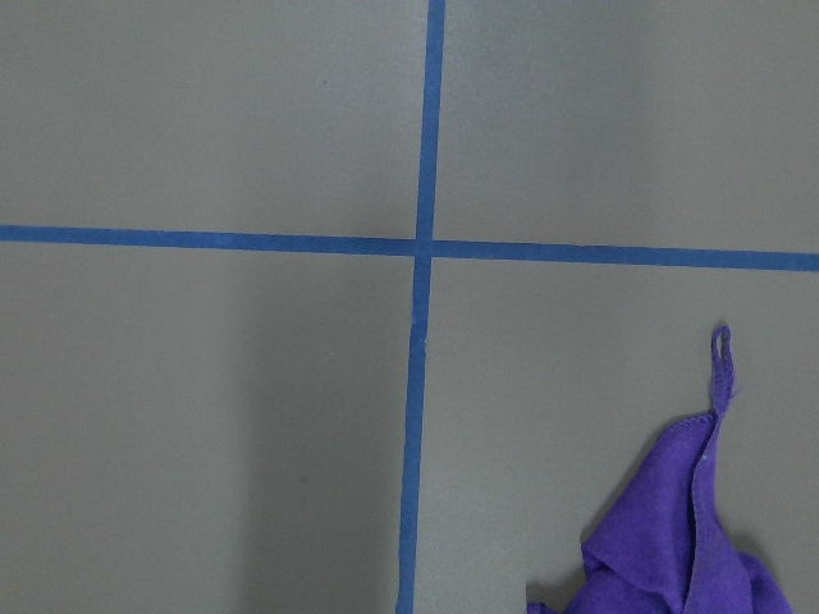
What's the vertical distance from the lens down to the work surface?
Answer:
13.5 inches
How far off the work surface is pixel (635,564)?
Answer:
0.9 inches
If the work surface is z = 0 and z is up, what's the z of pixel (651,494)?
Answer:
0.7 inches
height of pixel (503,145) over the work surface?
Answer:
0.0 inches
